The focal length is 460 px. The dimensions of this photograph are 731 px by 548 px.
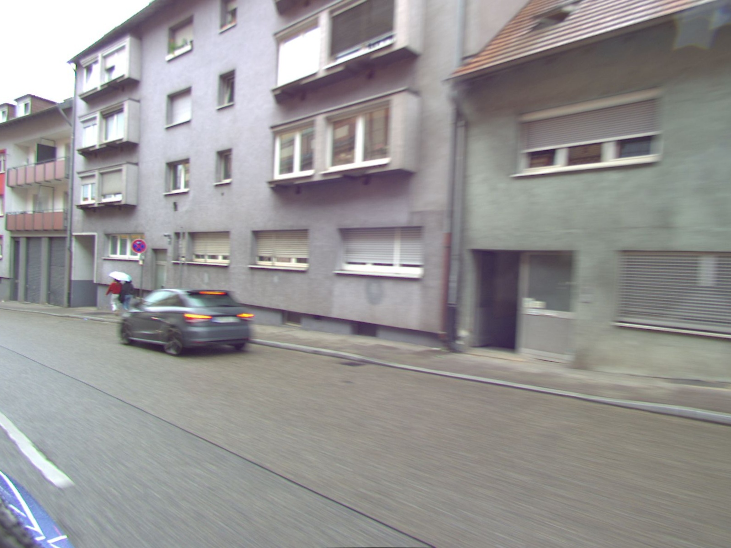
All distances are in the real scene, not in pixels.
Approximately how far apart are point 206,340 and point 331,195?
575cm

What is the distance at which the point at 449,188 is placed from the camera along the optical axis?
983 cm

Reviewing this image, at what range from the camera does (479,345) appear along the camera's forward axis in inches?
391

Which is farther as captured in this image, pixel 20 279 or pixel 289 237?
pixel 20 279

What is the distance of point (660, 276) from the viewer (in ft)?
23.8

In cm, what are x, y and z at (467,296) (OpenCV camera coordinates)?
(218, 46, 960)

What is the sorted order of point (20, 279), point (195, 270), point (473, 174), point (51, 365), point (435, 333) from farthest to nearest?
1. point (20, 279)
2. point (195, 270)
3. point (435, 333)
4. point (473, 174)
5. point (51, 365)

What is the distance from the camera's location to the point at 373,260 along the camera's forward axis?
39.1 feet

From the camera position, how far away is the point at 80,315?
2033cm

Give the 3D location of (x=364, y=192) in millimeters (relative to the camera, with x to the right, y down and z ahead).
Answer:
(-13, -2054, 11801)

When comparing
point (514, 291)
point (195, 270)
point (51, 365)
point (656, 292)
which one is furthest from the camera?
point (195, 270)

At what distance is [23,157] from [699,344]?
37.2 metres

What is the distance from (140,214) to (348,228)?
1256 centimetres

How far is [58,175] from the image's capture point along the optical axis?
25.8m

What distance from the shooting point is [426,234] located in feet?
34.0

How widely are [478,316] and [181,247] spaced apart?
1276cm

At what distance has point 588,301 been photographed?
7881 millimetres

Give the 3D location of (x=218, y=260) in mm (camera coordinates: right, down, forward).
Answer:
(-5429, -495, 17038)

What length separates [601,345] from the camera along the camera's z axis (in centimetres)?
770

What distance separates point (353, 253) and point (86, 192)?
59.5 ft

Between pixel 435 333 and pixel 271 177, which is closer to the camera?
pixel 435 333

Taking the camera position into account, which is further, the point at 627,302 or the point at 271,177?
the point at 271,177

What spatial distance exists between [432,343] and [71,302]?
22.9 meters
